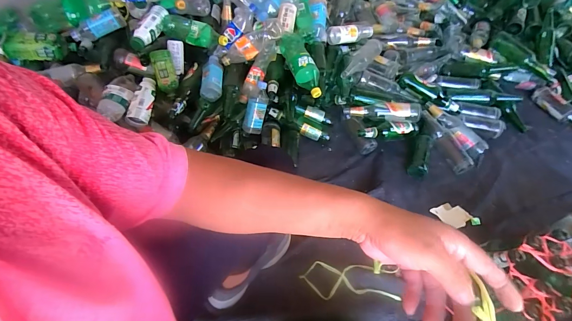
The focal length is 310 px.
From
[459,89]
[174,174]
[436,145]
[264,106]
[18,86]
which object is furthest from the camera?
[459,89]

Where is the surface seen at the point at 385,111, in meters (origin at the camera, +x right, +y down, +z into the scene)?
(0.354, -0.174, 1.104)

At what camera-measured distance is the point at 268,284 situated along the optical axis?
34.02 inches

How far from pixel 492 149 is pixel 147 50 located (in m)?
1.24

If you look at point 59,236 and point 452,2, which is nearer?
point 59,236

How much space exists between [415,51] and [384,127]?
0.46m

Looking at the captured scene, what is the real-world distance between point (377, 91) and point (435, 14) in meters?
0.47

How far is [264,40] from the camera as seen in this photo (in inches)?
40.33

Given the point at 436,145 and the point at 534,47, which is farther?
the point at 534,47

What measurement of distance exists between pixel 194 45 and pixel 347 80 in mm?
548

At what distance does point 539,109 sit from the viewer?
1252 millimetres

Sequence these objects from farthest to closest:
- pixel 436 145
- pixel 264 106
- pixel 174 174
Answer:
1. pixel 436 145
2. pixel 264 106
3. pixel 174 174

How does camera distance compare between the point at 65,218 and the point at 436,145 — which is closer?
the point at 65,218

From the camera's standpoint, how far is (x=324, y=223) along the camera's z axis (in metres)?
0.36

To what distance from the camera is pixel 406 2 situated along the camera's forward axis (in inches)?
55.25

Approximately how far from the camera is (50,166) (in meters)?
0.25

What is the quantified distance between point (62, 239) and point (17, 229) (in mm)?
36

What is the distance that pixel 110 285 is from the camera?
0.927 ft

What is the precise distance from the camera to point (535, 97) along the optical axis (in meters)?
1.26

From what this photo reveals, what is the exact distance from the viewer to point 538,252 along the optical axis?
669 mm

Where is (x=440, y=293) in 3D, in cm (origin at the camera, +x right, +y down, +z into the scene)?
(17.0, 14.7, 34.4)

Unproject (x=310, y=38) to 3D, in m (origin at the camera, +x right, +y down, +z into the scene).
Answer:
(0.086, -0.427, 1.090)

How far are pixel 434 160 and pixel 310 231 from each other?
35.05 inches
